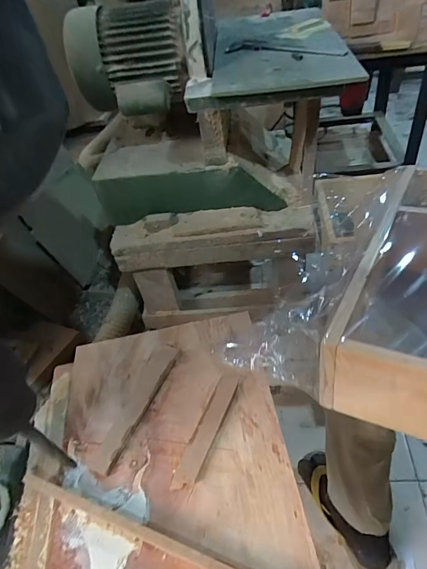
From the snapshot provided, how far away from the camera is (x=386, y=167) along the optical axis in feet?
4.280

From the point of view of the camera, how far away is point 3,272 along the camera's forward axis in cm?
106.3

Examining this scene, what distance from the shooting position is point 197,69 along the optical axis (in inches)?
26.39

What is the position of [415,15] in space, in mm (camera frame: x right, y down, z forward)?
(535, -702, 1001)

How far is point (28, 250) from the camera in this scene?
1114mm

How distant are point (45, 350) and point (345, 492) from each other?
810 millimetres

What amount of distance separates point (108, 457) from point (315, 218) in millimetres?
615

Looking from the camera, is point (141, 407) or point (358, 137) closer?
point (141, 407)

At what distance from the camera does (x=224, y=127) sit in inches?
28.71

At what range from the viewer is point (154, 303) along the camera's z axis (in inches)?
39.07

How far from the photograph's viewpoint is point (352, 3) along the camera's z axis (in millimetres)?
999

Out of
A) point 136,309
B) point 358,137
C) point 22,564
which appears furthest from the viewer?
point 358,137

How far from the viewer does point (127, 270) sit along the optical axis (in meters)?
0.873

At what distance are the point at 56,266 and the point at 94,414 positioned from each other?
0.812 m

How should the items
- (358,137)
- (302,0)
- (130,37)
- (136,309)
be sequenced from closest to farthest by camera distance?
(130,37) → (136,309) → (302,0) → (358,137)

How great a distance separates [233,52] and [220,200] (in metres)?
0.272

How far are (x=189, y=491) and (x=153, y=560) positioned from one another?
0.212 ft

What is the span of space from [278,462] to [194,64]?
0.637 m

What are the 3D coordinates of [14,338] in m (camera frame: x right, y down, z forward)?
(-0.520, 0.149, 1.017)

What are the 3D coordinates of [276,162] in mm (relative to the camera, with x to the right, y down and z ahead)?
(157, -292, 921)

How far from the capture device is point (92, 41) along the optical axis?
74.7 centimetres

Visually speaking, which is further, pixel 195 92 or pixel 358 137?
pixel 358 137

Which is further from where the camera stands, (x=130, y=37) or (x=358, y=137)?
(x=358, y=137)
